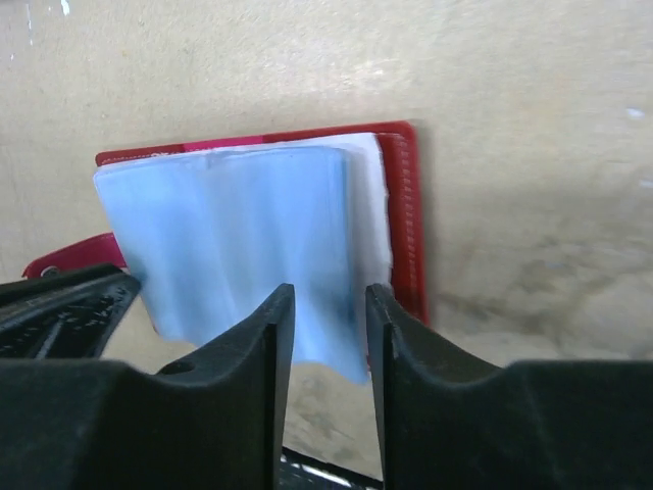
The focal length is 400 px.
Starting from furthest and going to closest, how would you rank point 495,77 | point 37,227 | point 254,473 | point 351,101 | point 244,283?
point 37,227, point 244,283, point 351,101, point 495,77, point 254,473

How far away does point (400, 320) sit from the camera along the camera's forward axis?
10.6 cm

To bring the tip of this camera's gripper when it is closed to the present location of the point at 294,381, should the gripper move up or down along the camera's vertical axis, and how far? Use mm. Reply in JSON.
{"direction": "down", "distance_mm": 51}

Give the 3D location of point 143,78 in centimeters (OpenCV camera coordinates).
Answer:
(-8.2, -7.5, 17.2)

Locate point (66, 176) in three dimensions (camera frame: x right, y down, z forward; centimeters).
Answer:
(-14.8, -4.1, 22.0)

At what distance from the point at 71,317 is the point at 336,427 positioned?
13.2 centimetres

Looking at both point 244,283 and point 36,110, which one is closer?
point 244,283

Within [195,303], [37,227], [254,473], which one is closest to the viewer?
[254,473]

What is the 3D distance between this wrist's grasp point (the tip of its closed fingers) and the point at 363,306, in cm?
1.4

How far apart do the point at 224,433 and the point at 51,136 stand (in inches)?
8.80

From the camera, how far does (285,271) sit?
159 mm

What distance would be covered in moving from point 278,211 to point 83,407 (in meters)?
0.119

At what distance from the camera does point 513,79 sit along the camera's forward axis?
0.115 m

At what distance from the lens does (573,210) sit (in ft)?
0.395

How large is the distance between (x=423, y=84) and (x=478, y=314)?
3.25 inches

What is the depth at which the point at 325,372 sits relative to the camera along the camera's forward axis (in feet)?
0.627

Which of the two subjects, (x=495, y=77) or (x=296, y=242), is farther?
(x=296, y=242)

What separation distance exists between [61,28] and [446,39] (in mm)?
174

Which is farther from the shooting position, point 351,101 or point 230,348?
point 351,101

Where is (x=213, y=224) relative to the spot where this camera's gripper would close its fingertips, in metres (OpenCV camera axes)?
(-0.049, -0.027, 0.018)

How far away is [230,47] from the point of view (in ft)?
0.489

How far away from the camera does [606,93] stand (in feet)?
0.350

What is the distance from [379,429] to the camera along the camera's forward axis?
119 millimetres

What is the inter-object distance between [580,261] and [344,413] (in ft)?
0.418

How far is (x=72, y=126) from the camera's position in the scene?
0.663 ft

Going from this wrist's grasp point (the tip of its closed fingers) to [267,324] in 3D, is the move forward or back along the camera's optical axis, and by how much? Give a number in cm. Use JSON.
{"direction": "back", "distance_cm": 4.8}

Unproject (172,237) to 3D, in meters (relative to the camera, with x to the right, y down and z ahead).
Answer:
(-0.073, -0.006, 0.182)
